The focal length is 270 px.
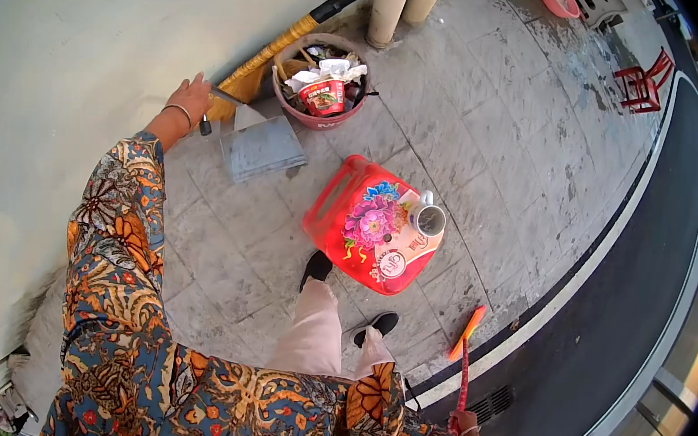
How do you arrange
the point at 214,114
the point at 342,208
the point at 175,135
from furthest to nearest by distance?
1. the point at 214,114
2. the point at 342,208
3. the point at 175,135

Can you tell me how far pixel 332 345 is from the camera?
2.095ft

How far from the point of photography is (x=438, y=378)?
146.2 centimetres

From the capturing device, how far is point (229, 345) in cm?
125.1

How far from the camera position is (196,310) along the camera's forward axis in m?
1.19

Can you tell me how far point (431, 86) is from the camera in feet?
3.74

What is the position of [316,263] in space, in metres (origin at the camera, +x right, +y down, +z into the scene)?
(-0.142, 0.200, 1.193)

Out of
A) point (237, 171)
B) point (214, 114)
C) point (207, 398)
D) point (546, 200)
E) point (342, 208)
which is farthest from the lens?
point (546, 200)

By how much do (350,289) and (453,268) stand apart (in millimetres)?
527

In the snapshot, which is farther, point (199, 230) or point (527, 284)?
point (527, 284)

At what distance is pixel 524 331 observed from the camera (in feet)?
4.87

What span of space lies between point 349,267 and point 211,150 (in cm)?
82.3

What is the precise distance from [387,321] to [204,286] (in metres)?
0.92

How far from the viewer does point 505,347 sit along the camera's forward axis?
148.3cm

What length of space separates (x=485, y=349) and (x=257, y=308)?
57.08 inches

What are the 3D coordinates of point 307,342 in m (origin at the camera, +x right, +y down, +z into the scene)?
(-0.091, 0.291, 0.584)

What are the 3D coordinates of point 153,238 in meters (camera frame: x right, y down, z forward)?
(-0.220, 0.022, 0.252)

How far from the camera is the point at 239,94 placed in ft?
2.78

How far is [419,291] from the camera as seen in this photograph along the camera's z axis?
1.29 metres

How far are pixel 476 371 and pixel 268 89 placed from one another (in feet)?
6.54

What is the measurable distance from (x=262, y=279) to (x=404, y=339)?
786 millimetres

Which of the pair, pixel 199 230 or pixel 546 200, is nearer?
pixel 199 230

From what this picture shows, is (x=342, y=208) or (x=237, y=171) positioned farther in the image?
(x=237, y=171)
